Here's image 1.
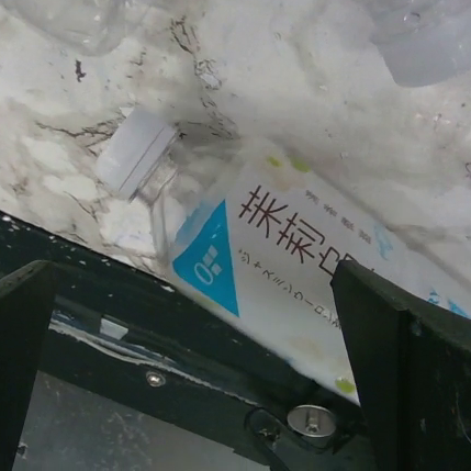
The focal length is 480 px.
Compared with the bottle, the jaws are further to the left in the image.
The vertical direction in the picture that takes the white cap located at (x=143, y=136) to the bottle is down.
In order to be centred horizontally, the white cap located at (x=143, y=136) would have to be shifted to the right.
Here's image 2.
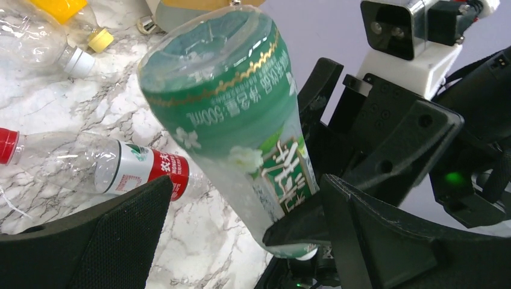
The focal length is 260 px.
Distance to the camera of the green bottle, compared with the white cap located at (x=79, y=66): closer.
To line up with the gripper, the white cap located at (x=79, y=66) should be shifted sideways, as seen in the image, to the right.
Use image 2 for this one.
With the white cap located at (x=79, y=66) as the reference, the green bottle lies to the right in the picture.
